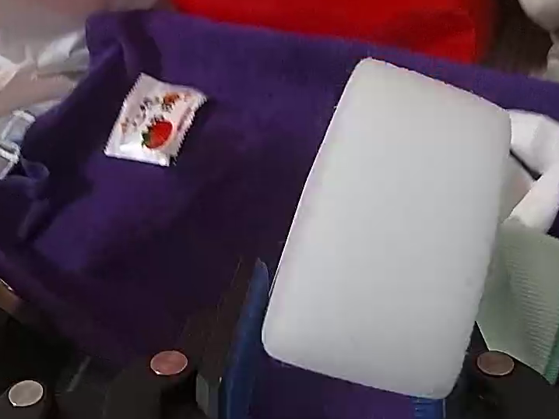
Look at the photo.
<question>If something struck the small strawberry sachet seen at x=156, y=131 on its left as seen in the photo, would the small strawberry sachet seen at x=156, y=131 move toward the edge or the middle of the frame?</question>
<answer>the middle</answer>
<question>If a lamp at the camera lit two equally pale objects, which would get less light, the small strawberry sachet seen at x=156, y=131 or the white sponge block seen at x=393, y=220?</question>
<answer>the small strawberry sachet</answer>
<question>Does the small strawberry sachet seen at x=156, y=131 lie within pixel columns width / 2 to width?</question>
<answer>no</answer>
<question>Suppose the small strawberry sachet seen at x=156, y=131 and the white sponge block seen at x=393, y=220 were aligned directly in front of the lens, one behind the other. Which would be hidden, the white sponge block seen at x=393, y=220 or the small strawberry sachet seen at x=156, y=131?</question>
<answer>the small strawberry sachet</answer>
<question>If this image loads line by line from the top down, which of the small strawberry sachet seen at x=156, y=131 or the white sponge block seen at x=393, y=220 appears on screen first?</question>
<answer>the small strawberry sachet</answer>
